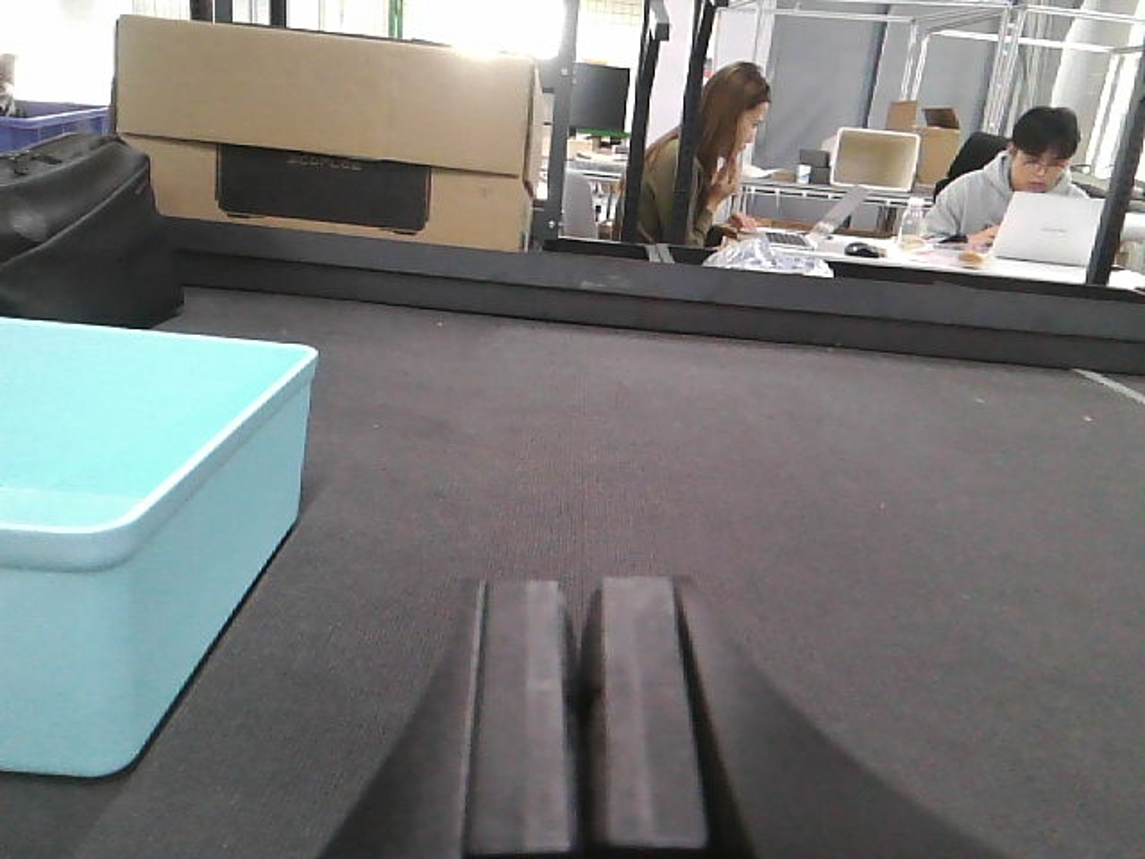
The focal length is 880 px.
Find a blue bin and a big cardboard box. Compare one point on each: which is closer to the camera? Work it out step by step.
Blue bin: at (152, 446), depth ≈ 50.4 cm
Big cardboard box: at (360, 135), depth ≈ 100.2 cm
Comparison: 50.4 < 100.2
Answer: blue bin
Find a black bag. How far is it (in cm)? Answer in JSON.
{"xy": [84, 251], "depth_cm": 76.4}
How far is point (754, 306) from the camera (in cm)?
103.5
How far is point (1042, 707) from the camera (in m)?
0.408
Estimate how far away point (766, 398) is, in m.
0.829
